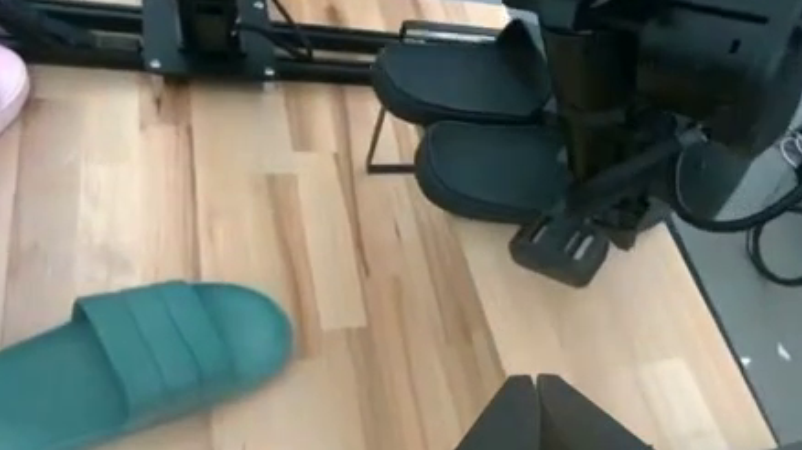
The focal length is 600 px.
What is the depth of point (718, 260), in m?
1.99
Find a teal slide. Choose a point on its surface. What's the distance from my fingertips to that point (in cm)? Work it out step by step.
Where the fingertips would meet: pixel (539, 393), depth ≈ 10.9 cm
Teal slide: pixel (86, 390), depth ≈ 41.1 cm
Ahead = object depth - fingertip depth = 41.1 - 10.9 = 30.2 cm
Right of the fingertips ≈ -28.6 cm
Down from the fingertips ≈ 5.0 cm
Straight-line distance = √(ahead² + right² + down²) = √(30.2² + (-28.6)² + 5.0²) = 41.9 cm
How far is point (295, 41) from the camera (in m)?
0.67
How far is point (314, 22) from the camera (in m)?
0.71
